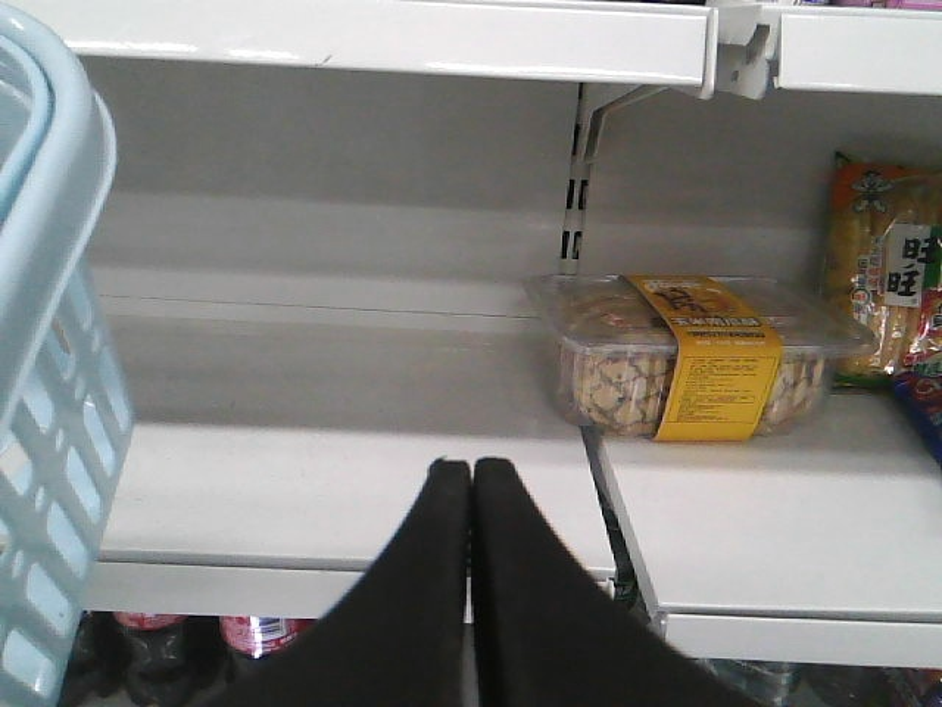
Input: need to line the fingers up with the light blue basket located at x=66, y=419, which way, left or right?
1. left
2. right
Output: 1
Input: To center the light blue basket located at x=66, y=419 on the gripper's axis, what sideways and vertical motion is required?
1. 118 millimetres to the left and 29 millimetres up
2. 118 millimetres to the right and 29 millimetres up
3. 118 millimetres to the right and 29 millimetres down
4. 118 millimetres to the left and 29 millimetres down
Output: 4
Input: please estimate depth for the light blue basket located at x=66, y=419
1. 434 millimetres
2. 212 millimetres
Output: 2
